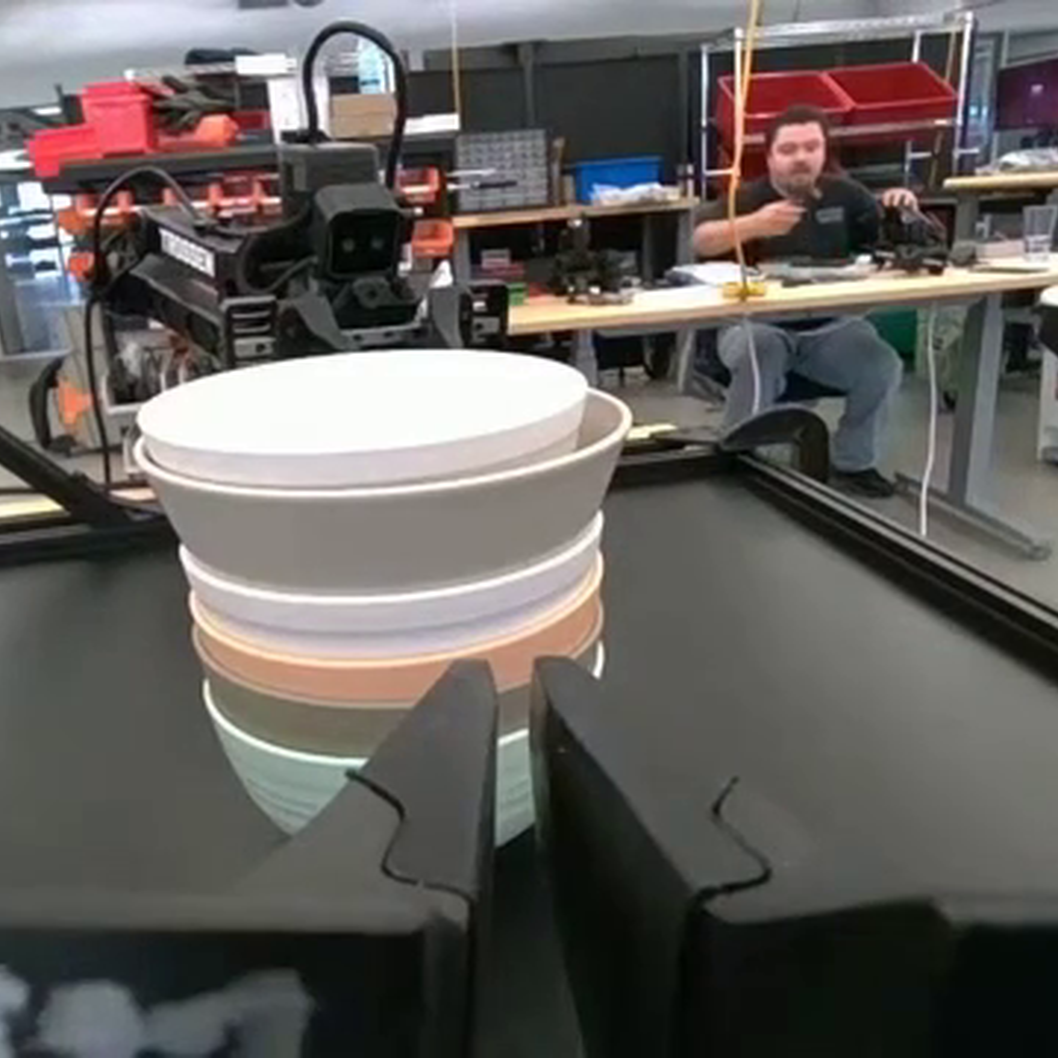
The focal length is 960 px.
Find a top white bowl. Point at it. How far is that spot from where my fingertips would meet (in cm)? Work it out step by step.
Where the fingertips would meet: pixel (507, 697), depth ≈ 10.9 cm
Top white bowl: pixel (348, 421), depth ≈ 29.0 cm
Ahead = object depth − fingertip depth = 29.0 − 10.9 = 18.1 cm
Right of the fingertips ≈ -3.1 cm
Down from the fingertips ≈ -5.3 cm
Distance = √(ahead² + right² + down²) = √(18.1² + (-3.1)² + (-5.3)²) = 19.1 cm
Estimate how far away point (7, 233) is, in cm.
493.3
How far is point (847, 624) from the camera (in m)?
0.521
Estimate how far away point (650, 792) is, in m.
0.072
